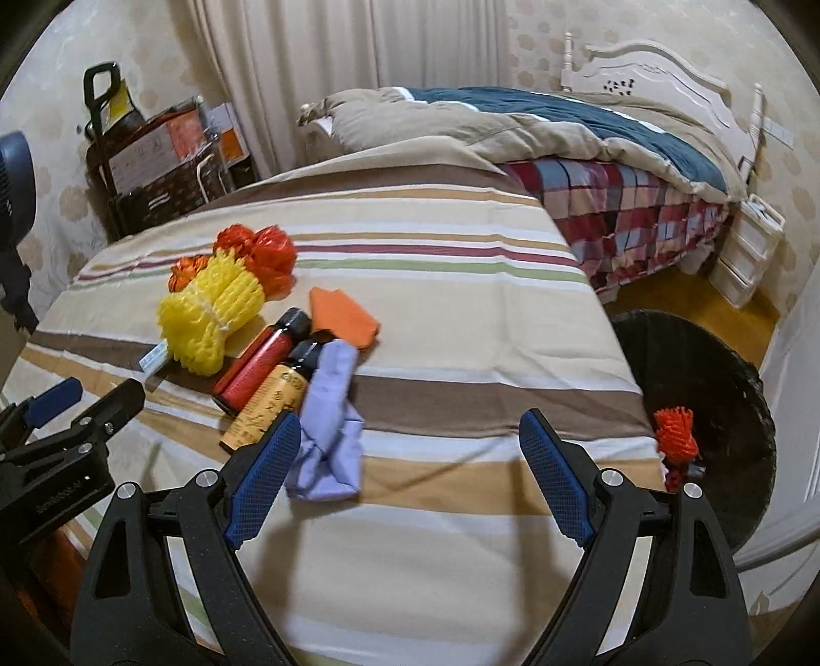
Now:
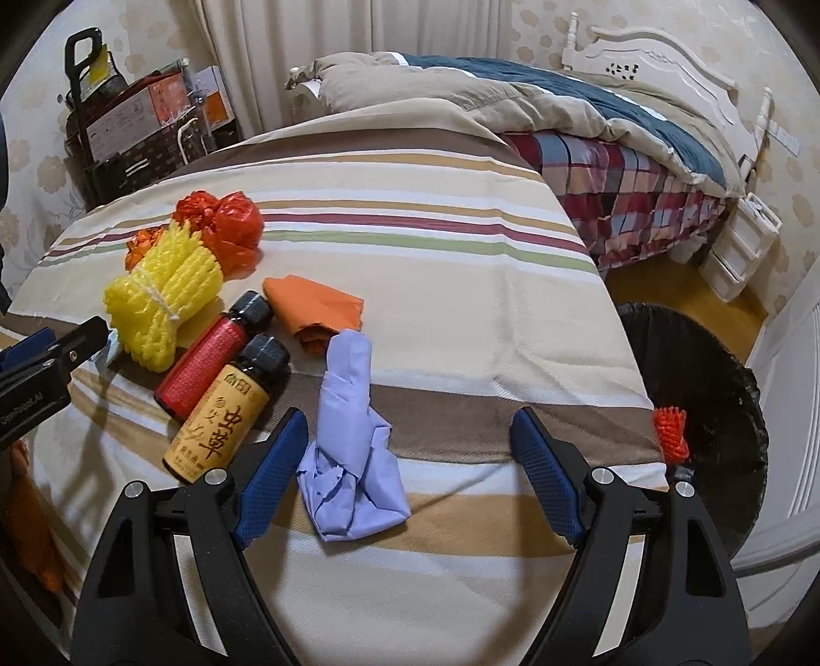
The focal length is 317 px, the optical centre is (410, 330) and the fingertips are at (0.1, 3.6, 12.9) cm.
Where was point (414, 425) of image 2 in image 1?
[429, 409]
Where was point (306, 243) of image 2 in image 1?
[332, 270]
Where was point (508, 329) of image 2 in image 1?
[506, 331]
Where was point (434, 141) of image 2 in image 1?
[440, 176]
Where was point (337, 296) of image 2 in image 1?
[364, 311]
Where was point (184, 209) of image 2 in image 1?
[225, 239]
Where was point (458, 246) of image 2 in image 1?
[463, 267]
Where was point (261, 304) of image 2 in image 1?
[302, 318]
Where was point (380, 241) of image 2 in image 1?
[396, 266]
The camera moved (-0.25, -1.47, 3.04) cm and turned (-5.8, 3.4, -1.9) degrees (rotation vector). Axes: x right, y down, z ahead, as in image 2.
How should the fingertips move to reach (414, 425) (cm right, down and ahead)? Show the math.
Same point in image 1: (429, 409)
Lens distortion: small
With the camera's turn undone = (429, 409) rotated by (5.8, -3.4, 1.9) degrees = (408, 376)
Parallax in y = 376 - 425 = -49 px
Pixels from centre = 376 - 330 = 46 px
Depth = (focal length * move down - pixels from centre * move ahead) / parallax = (317 * (-1.47) - 46 * 3.04) / (-49) = (-465.99 - 139.84) / (-49) = -605.83 / (-49) = 12.4 cm
Right of the camera = (x - centre x) * depth / focal length = (414 - 410) * 12.4 / 317 = 0.2 cm
Down from the camera = (y - centre y) * depth / focal length = (425 - 330) * 12.4 / 317 = 3.7 cm
From the fingertips = (right, down, depth) - fingertips = (0.2, 3.7, 12.4) - (0.1, 3.6, 12.9) = (0.1, 0.1, -0.5) cm
Would the fingertips close on that exact spot? yes
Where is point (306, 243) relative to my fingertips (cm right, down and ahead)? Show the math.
Same point in image 1: (332, 270)
Lens distortion: too large to triangulate
Depth by eye ≈ 18.9 cm
Right of the camera ≈ -6.7 cm
Down from the camera ≈ -5.6 cm
From the fingertips = (right, down, depth) - fingertips = (-6.7, -5.6, 18.9) - (0.1, 3.6, 12.9) = (-6.8, -9.2, 6.0) cm
Would the fingertips close on that exact spot? no
